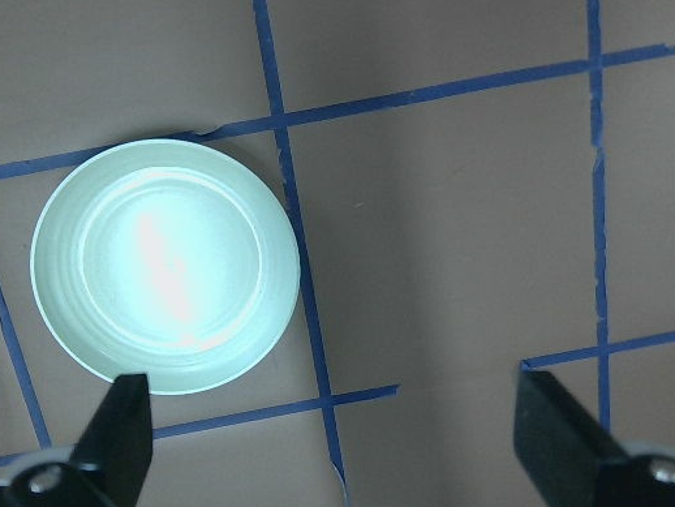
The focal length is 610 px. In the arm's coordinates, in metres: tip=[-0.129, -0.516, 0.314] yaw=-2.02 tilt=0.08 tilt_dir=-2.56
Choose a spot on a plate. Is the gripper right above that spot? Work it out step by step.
Plate: at (166, 273)
Going straight down, the gripper lands at: (283, 189)
Offset right in the picture: about -0.092 m
Offset up in the picture: about -0.062 m
Picture right, in the arm's axes = (cos(yaw), sin(yaw)) = (cos(-2.02), sin(-2.02)) = (-0.434, -0.901)
Picture up, in the arm's axes = (-sin(yaw), cos(yaw)) = (0.901, -0.434)
Move = offset right * picture right + offset up * picture up = -0.092 * (-0.434, -0.901) + (-0.062) * (0.901, -0.434) = (-0.016, 0.110) m
Target = tip + move = (-0.129, -0.516) + (-0.016, 0.110) = (-0.145, -0.406) m
Length of the move = sqrt((-0.016)^2 + 0.110^2) = 0.111 m
Lined up (within 0.02 m)? 0.111 >= 0.02, so no
